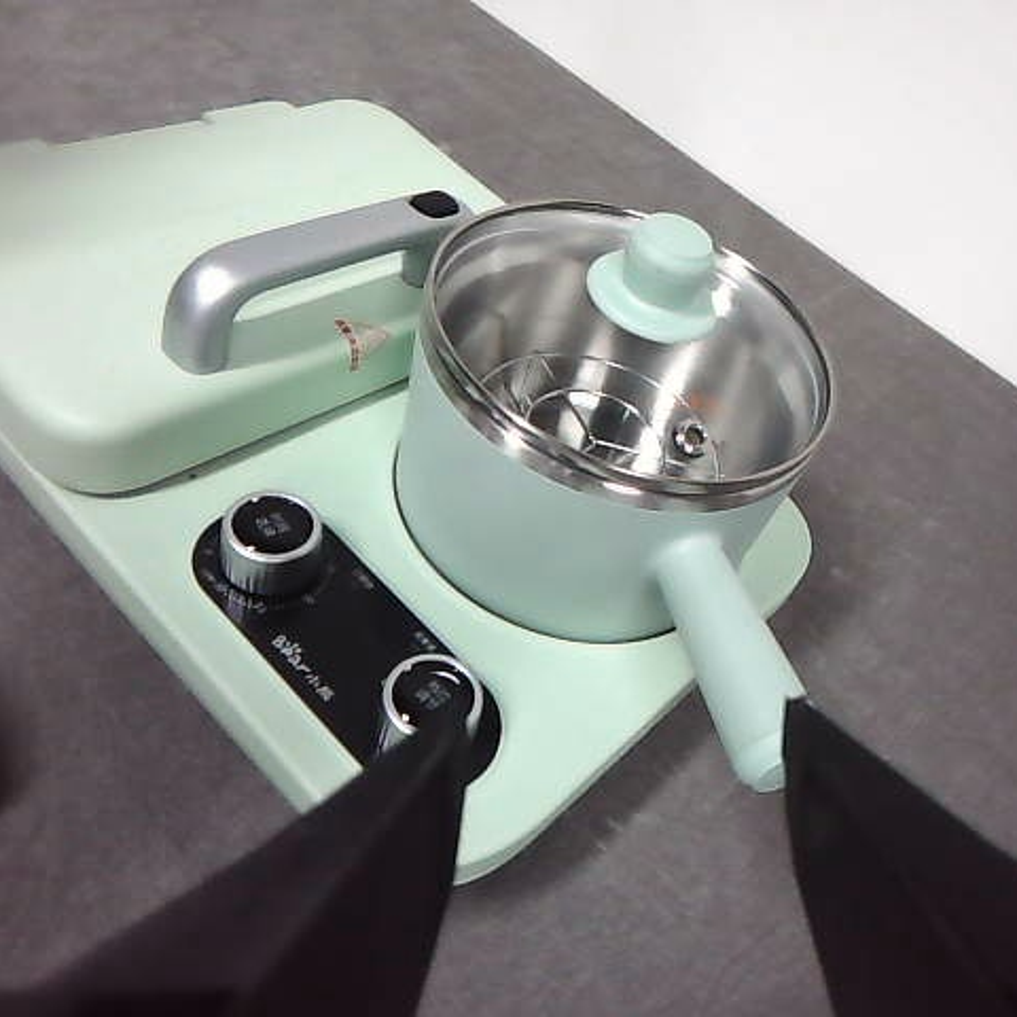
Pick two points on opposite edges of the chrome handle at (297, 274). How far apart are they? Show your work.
Physical size ≈ 13.0 cm
Opposite edges: (164, 331), (461, 205)
Size in pixels = √((461 − 164)² + (331 − 205)²) = 323 px
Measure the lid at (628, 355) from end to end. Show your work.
Physical size ≈ 15.4 cm
Opposite edges: (424, 327), (831, 383)
Size in pixels = √((831 − 424)² + (383 − 327)²) = 411 px
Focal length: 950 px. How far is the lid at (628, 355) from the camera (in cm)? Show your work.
Depth = focal length × physical size / size in pixels = 950 × 15.4 / 411 = 35.6 cm
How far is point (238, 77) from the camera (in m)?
0.657
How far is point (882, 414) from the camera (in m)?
0.624
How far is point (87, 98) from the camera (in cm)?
59.0
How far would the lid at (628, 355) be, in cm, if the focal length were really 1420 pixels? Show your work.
Depth = focal length × physical size / size in pixels = 1420 × 15.4 / 411 = 53.2 cm
